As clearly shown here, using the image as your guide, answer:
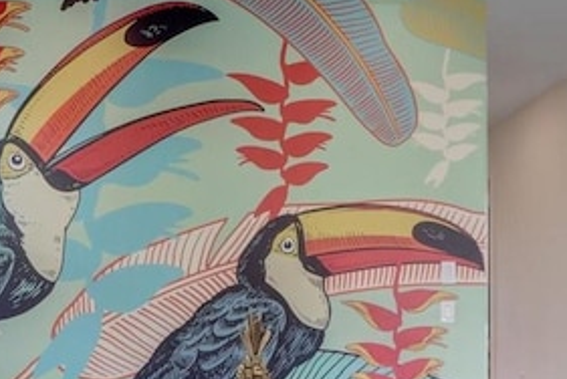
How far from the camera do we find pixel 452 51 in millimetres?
3732

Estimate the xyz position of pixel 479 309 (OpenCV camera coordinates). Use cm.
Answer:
(115, 73, 352)

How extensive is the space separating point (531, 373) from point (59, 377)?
14.5 ft

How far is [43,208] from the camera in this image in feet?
11.3

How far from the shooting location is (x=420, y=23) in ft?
12.3

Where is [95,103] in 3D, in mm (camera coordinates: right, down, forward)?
(-1121, -494, 3547)

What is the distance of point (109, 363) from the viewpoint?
3.34 metres

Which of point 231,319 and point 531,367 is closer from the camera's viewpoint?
point 231,319

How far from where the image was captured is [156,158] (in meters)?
3.52

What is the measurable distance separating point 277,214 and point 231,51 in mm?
1015

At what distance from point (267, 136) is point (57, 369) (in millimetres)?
1867

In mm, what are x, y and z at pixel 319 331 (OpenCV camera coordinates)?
(211, 853, 3447)

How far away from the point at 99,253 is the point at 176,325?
2.05ft

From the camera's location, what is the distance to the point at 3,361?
3306 mm

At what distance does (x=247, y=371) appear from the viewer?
8.29 feet

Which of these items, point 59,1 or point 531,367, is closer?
point 59,1

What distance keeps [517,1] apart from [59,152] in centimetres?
297

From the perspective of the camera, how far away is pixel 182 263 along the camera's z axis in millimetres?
3446

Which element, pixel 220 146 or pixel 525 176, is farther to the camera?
pixel 525 176

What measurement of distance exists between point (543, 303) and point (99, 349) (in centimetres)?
411

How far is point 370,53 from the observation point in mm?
3698
